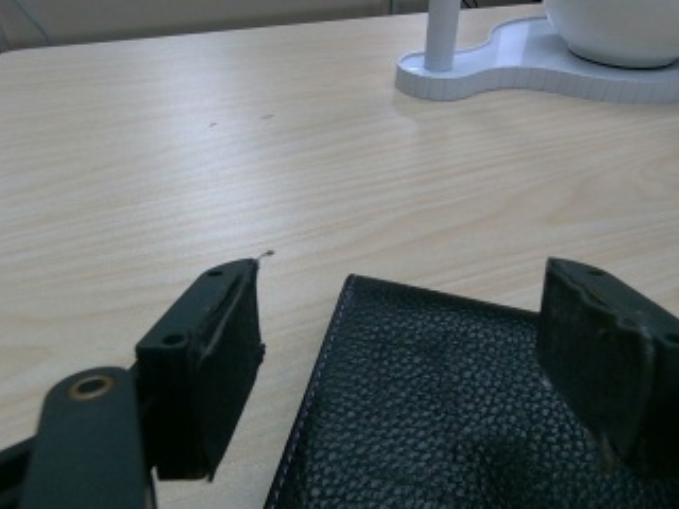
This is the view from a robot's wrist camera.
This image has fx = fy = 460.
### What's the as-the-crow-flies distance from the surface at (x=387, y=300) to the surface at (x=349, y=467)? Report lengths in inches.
2.3 in

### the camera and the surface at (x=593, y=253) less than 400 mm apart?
yes

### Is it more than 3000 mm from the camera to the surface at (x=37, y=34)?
no

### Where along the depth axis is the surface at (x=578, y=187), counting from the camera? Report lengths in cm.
22.2 cm

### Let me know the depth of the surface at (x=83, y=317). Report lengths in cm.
16.2 cm

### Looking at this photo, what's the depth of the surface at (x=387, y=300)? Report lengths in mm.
159 mm

